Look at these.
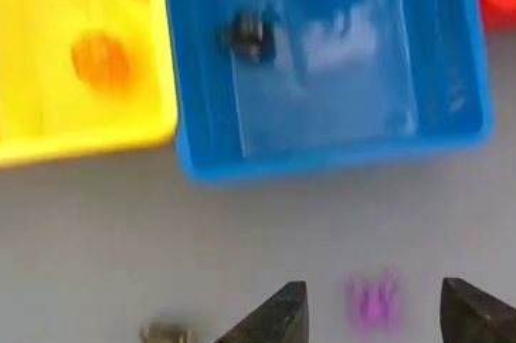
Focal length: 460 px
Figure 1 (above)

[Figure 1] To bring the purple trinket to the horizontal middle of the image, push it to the left.
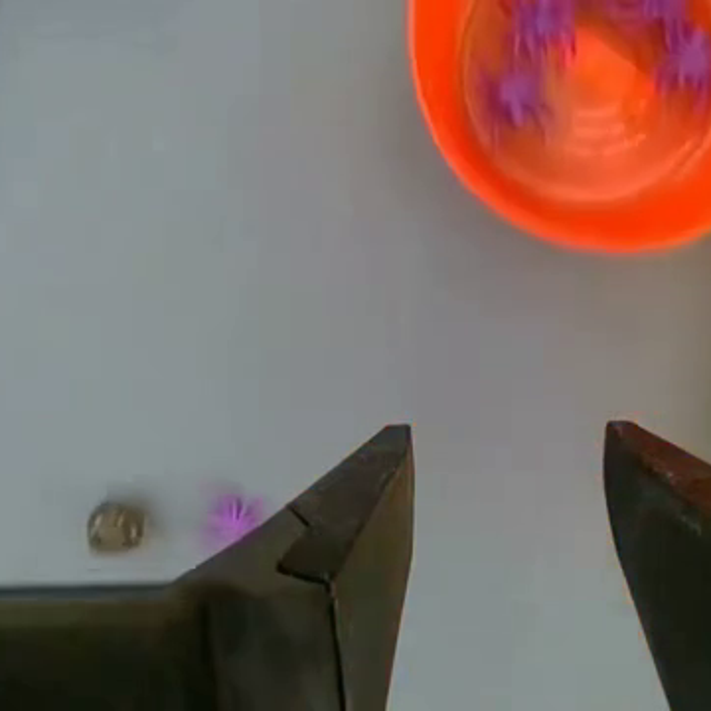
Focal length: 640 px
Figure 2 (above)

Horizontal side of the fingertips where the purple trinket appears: left
